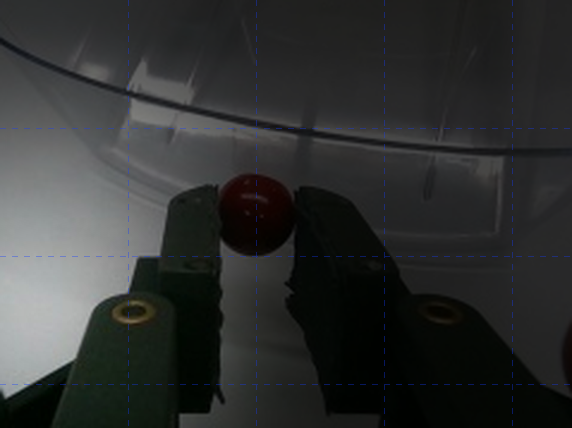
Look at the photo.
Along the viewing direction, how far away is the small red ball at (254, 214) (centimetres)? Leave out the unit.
9.9

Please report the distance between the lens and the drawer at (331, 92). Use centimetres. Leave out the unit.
17.1

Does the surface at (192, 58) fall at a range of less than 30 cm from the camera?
yes

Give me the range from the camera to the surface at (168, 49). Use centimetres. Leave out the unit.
18.2

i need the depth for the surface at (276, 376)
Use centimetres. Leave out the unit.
12.8

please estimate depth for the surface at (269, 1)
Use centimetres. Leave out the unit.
19.3

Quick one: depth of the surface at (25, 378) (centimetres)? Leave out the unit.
12.6

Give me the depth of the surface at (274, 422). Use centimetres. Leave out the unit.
12.3

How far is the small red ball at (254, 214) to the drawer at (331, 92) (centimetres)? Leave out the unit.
8.4

